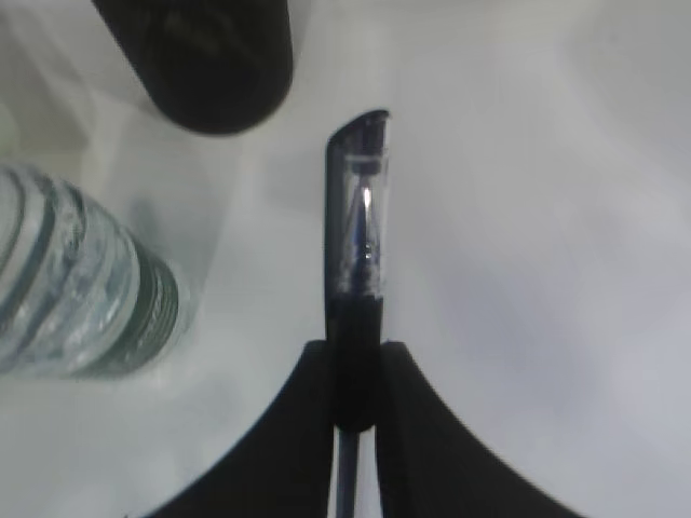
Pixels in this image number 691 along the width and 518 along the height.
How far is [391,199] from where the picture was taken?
0.27 meters

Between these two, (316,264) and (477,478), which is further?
(316,264)

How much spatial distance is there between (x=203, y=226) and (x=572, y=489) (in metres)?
0.21

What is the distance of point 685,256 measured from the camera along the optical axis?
0.28 meters

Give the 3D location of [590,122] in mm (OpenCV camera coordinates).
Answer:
(132, -64, 289)

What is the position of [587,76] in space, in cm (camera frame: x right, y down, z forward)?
(13.3, -9.1, 29.5)

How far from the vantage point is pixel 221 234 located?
266 millimetres

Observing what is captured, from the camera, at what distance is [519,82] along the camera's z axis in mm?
292

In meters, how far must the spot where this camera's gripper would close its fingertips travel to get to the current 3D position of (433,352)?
0.14

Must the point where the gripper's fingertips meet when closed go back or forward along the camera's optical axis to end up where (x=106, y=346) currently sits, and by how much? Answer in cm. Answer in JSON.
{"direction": "forward", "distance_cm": 5.4}

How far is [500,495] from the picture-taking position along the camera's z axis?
0.07 meters

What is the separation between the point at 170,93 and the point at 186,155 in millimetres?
40

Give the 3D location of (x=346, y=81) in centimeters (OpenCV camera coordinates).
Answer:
(0.0, -8.7, 28.8)

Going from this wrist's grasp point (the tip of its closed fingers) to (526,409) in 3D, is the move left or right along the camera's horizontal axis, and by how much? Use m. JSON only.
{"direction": "right", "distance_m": 0.084}

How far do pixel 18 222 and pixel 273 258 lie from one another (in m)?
0.14

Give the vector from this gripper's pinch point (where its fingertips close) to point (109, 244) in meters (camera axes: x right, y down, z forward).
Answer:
(-0.072, -0.031, 0.038)

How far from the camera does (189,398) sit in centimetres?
24.8

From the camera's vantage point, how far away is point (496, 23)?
29.9 centimetres

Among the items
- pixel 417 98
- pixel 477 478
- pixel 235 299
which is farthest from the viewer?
pixel 417 98

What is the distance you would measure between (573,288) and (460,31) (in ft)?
0.50

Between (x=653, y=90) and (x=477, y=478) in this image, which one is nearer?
(x=477, y=478)

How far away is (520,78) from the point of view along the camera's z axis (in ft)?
0.96

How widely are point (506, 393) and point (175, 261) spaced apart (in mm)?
173

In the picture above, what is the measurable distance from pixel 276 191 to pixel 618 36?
8.29 inches

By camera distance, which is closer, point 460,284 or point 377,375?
point 377,375

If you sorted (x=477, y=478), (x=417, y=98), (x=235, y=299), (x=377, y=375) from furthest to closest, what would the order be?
(x=417, y=98), (x=235, y=299), (x=377, y=375), (x=477, y=478)

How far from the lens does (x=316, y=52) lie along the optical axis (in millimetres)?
290
